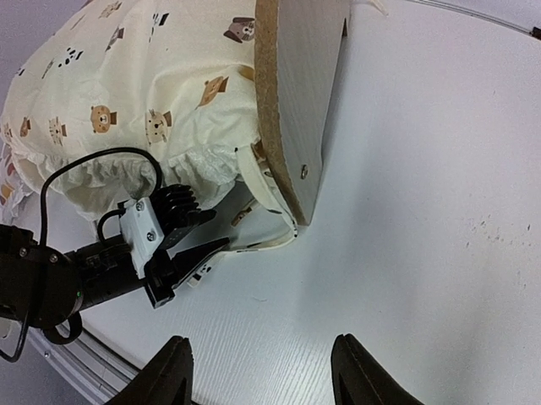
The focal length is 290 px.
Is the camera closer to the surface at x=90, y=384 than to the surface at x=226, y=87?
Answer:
No.
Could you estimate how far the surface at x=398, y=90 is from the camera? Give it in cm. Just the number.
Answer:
34.9
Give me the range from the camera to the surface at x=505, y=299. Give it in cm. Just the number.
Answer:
23.4
